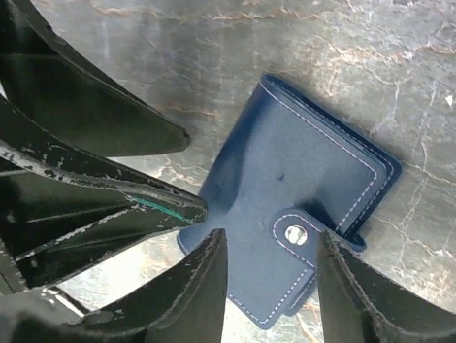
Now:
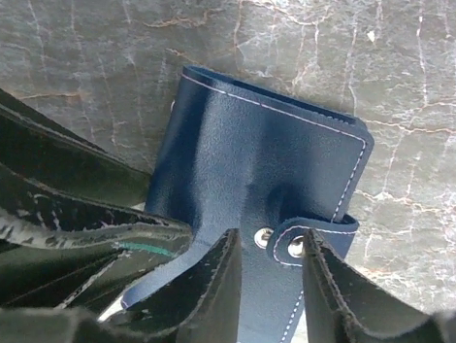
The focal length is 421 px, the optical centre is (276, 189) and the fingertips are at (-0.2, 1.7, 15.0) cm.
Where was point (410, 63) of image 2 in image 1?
out of view
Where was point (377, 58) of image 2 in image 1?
[453, 121]
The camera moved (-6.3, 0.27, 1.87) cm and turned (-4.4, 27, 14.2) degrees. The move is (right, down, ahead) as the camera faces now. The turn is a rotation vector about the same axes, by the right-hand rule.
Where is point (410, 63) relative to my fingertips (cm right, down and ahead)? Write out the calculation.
Same point in image 1: out of view, so can't triangulate
Depth by eye ≈ 16.8 cm
Right of the camera = (x - centre x) × depth / focal length = (410 - 276) × 16.8 / 421 = 5.3 cm
Down from the camera = (y - centre y) × depth / focal length = (63 - 189) × 16.8 / 421 = -5.0 cm
From the fingertips = (right, down, depth) - fingertips = (5.3, -5.0, 16.8) - (-0.2, 1.7, 15.0) = (5.5, -6.7, 1.8) cm
Would closing now pinch that exact spot? no
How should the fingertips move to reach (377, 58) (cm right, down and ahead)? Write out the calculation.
Same point in image 1: (453, 121)
Lens distortion: small
Without the rotation = (453, 121) rotated by (4.4, -27, -14.2) degrees = (224, 77)
Shift in x = 224 - 377 = -153 px
Pixels from centre = 224 - 276 = -52 px
Depth = (focal length × move right - pixels from centre × move ahead) / shift = (421 × (-6.3) - (-52) × 1.87) / (-153) = (-2652.3 - (-97.24)) / (-153) = -2555.06 / (-153) = 16.7 cm
Right of the camera = (x - centre x) × depth / focal length = (377 - 276) × 16.7 / 421 = 4.0 cm
Down from the camera = (y - centre y) × depth / focal length = (58 - 189) × 16.7 / 421 = -5.2 cm
From the fingertips = (right, down, depth) - fingertips = (4.0, -5.2, 16.7) - (-0.2, 1.7, 15.0) = (4.2, -6.9, 1.7) cm
Would closing now pinch that exact spot? no
